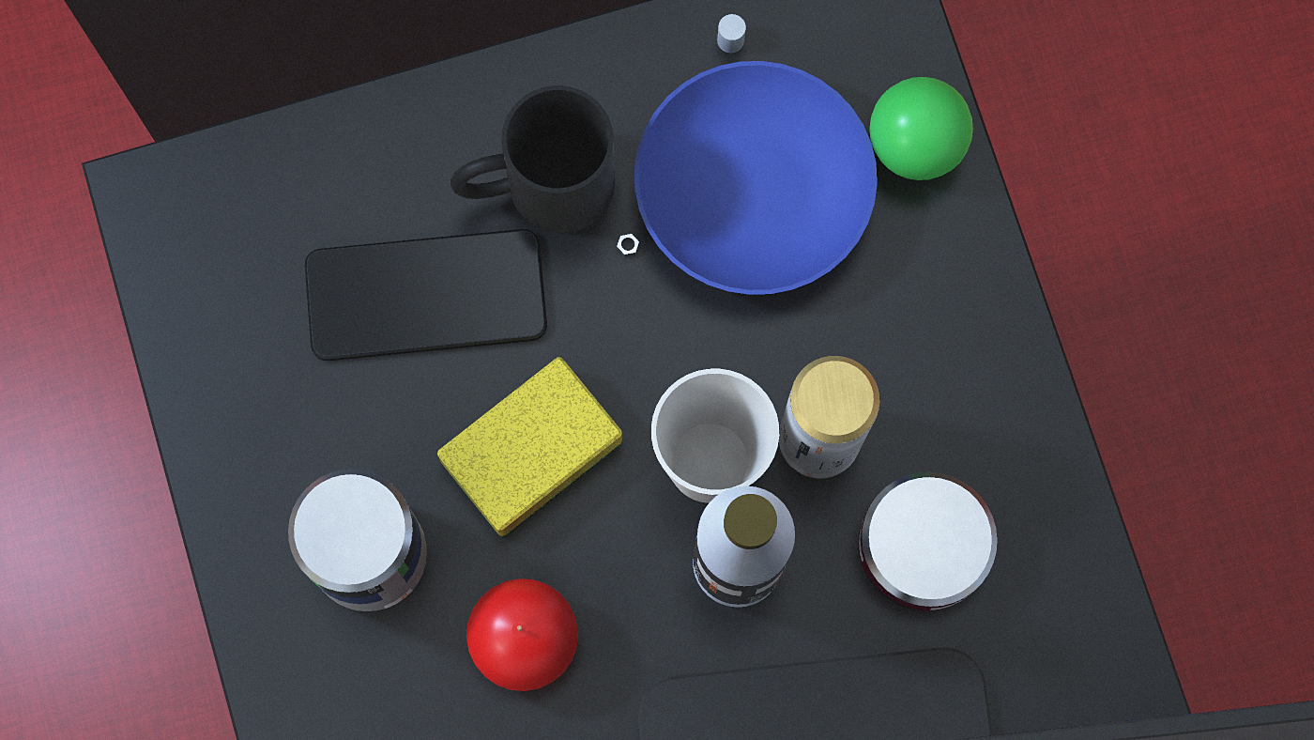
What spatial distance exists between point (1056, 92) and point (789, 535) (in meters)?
0.980

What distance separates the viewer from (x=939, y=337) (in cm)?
158.4

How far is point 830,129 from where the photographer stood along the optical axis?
1596 millimetres

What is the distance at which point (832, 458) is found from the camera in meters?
1.489

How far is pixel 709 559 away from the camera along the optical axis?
1.422 m

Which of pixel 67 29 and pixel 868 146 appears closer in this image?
pixel 868 146

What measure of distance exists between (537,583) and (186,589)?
2.503 ft

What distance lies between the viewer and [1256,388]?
87.63 inches

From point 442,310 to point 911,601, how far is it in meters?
0.355

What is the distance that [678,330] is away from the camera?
158.4 cm

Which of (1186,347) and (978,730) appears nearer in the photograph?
(978,730)

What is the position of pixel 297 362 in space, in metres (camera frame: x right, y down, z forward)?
(-0.234, -0.005, 1.578)

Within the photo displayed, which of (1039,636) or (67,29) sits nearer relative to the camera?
(1039,636)

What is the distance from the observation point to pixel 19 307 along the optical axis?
2232mm

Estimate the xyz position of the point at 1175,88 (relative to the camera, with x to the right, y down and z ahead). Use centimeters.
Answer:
(48.7, -26.4, 228.5)

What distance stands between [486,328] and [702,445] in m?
0.159

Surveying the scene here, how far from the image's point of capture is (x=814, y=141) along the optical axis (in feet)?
5.258
